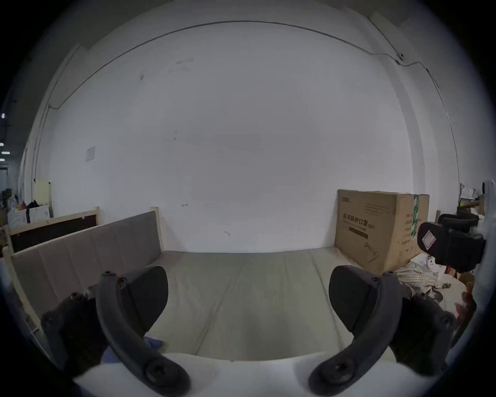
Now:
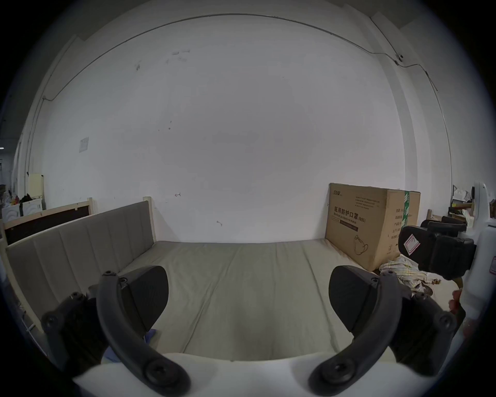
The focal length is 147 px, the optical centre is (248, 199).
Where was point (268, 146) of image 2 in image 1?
[275, 154]
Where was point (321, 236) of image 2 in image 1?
[331, 244]
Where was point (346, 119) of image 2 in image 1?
[352, 123]
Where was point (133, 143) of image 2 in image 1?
[140, 153]
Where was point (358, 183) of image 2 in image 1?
[366, 188]
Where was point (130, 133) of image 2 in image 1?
[136, 143]
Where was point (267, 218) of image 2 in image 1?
[275, 227]
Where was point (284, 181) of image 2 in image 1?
[292, 189]
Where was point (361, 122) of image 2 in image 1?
[367, 125]
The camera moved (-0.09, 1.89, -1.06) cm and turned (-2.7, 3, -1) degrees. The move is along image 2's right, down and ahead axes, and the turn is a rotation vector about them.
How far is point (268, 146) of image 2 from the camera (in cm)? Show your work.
Match in image 1: (275, 154)
Lens distortion: small
Without the rotation = (275, 154) rotated by (2.7, -3, 1) degrees = (268, 147)
Disparity in y = 147 - 146 = 1 px, too small to triangulate
Estimated depth: about 106.3 cm
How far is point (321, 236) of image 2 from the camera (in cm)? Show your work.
Match in image 1: (331, 244)
Lens distortion: too large to triangulate
Estimated depth: about 119.4 cm
